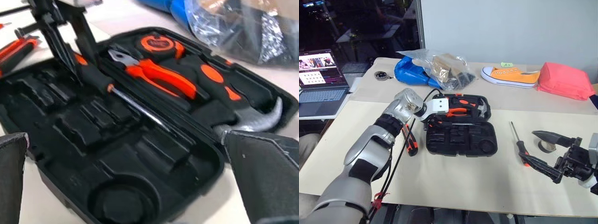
Q1. what is distance of the spot at x=115, y=180 to the camera
[A] 16.7 cm
[B] 26.8 cm
A1. B

Q2. Can you tell me whether the spot at x=291, y=102 or the spot at x=183, y=161 is closer to the camera?
[A] the spot at x=291, y=102
[B] the spot at x=183, y=161
A2. B

Q3. What is the distance between the camera and the spot at x=269, y=155?
[A] 8.0 cm
[B] 5.4 cm
A3. A

Q4. Given the spot at x=146, y=178 and the spot at x=64, y=73, return the one farther from the camera.
[A] the spot at x=64, y=73
[B] the spot at x=146, y=178
A4. A

Q5. What distance separates the spot at x=68, y=161 from the camera?
[A] 14.0 cm
[B] 27.6 cm
[C] 38.8 cm
[D] 19.6 cm
A5. B

Q6. The spot at x=64, y=73 and the spot at x=146, y=178: distance?
[A] 32.4 cm
[B] 16.5 cm
[C] 8.4 cm
A6. B

